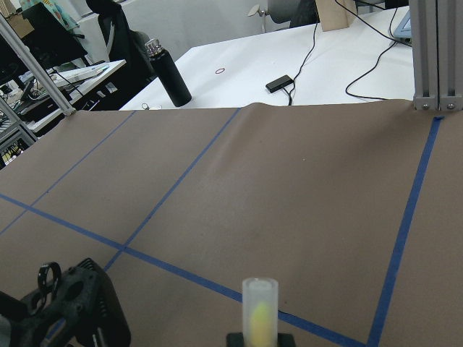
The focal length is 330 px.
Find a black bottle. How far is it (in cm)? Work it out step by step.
Pixel: (163, 64)
Opposite edges: (158, 76), (175, 67)
Size in pixels = sqrt((175 - 158)^2 + (76 - 67)^2) = 19 px
True size ≈ 6.5 cm
Distance = focal length * true size / size in pixels = 330 * 6.5 / 19 = 112.9 cm
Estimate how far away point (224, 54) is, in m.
1.416
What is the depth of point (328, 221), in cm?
43.7
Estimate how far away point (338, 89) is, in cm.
86.6
